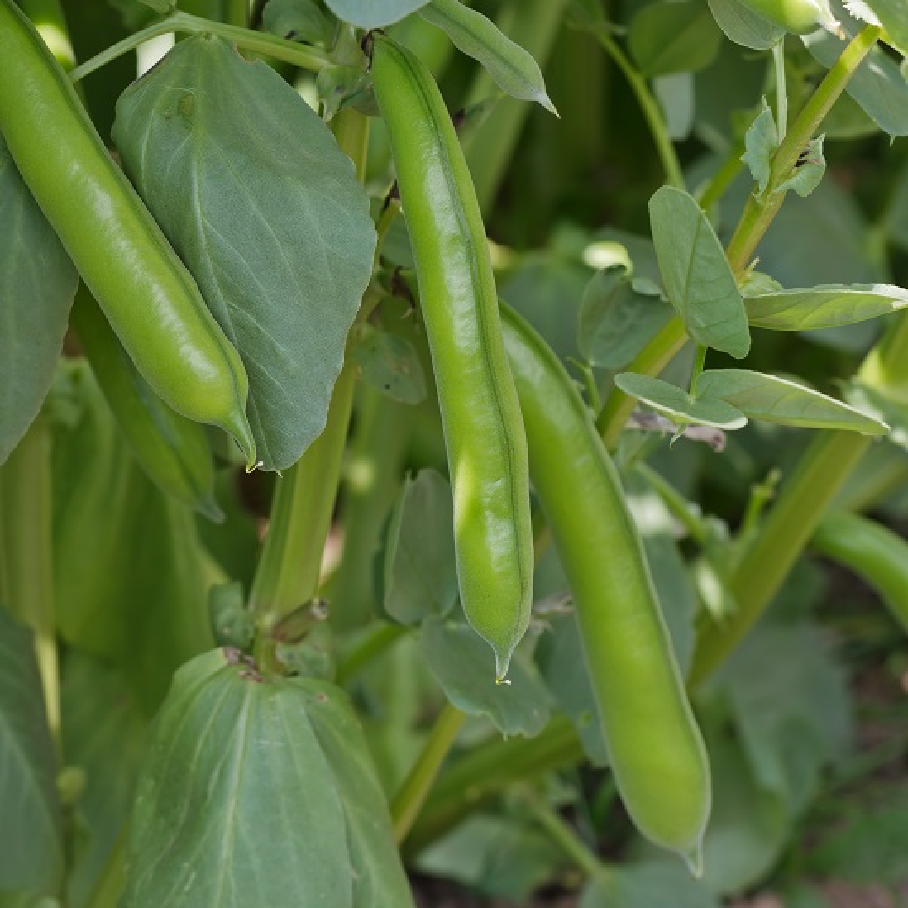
Query: How long is the green leaf located at [253, 224] in actual size?
Result: approx. 8.9 centimetres
Query: How far does the young pod located at [462, 353] extend at its longest?
Result: approx. 13.3 centimetres
